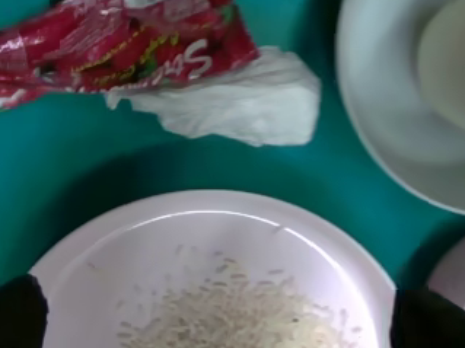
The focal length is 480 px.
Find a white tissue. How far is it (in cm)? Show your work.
Pixel: (252, 105)
Endpoints: (107, 96), (319, 96)
Span in the image = 319 - 107 = 212 px
True span ~ 7.9 cm
Depth = focal length * true span / span in the image = 480 * 7.9 / 212 = 17.9 cm
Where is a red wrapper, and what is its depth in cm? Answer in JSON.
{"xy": [146, 31], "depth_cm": 17.4}
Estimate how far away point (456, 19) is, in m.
0.160
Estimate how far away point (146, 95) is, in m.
0.171
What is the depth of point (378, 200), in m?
0.216
